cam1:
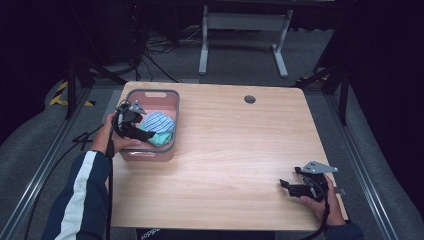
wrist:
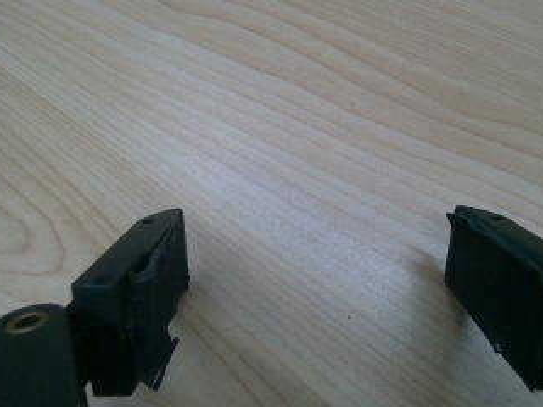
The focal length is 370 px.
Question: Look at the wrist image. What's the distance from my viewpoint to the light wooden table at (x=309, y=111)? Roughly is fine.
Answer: approx. 14 cm

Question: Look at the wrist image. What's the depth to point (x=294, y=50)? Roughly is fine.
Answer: approx. 16 cm

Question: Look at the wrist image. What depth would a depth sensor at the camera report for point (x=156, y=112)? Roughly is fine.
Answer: approx. 14 cm

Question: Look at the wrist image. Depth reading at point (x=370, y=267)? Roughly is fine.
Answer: approx. 11 cm

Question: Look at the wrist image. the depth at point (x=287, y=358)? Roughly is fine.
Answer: approx. 10 cm

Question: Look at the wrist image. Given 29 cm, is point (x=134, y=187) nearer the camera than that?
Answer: yes

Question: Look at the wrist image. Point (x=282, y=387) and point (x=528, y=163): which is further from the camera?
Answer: point (x=528, y=163)

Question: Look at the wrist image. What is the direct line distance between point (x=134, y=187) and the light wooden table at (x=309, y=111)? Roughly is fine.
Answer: approx. 7 cm

